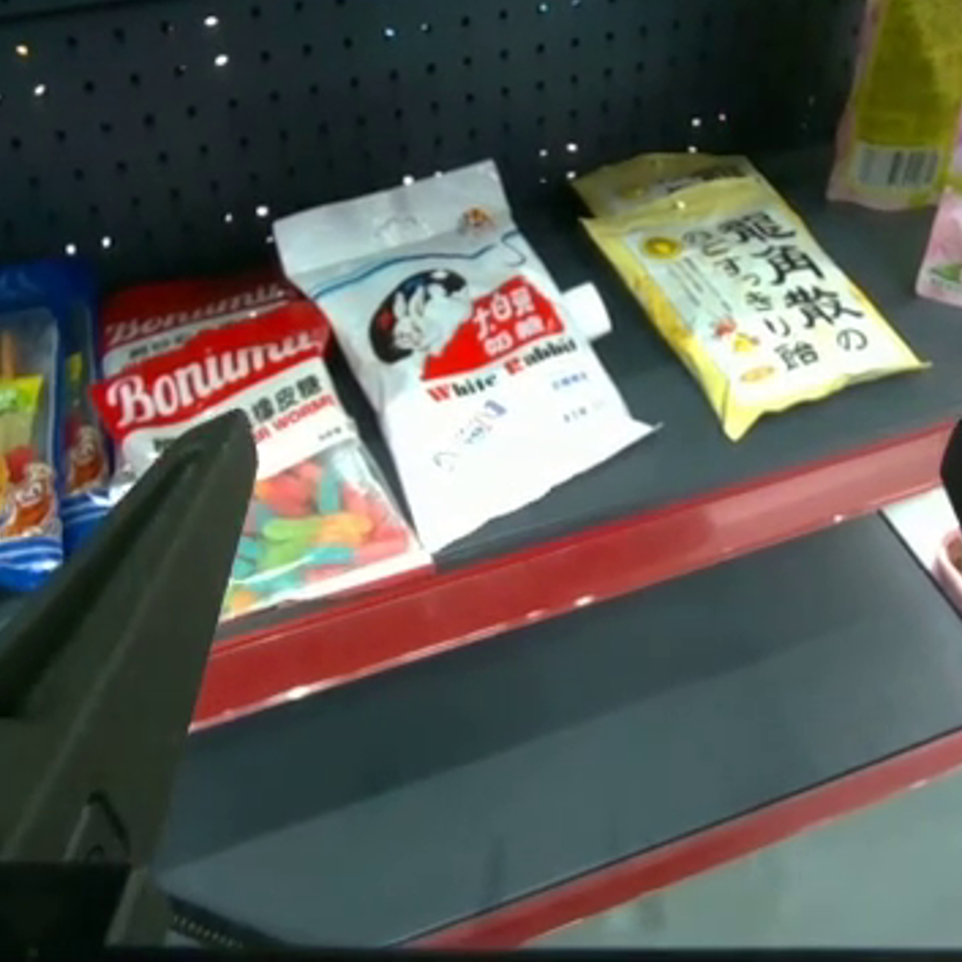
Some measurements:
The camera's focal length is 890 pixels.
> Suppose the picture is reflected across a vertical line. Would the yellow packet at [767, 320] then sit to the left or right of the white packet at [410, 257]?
left
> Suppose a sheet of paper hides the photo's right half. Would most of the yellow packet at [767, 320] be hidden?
yes
